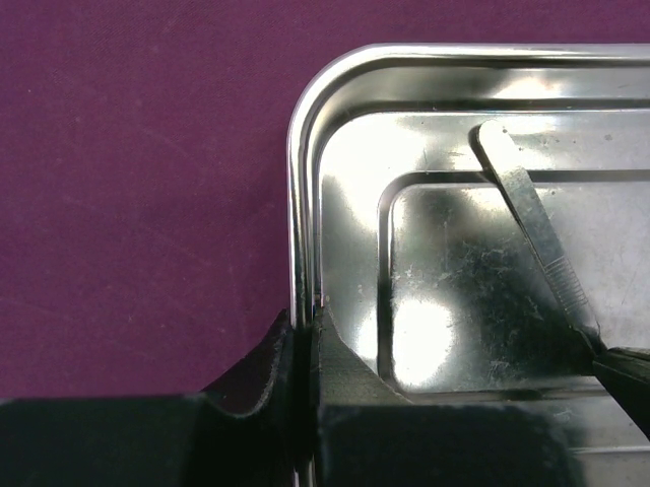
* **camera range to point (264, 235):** 16 cm
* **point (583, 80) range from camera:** 14 cm
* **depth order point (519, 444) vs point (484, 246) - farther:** Point (484, 246)
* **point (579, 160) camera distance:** 15 cm
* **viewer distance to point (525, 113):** 15 cm
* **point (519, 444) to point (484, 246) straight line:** 13 cm
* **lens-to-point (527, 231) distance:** 15 cm
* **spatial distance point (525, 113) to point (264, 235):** 11 cm
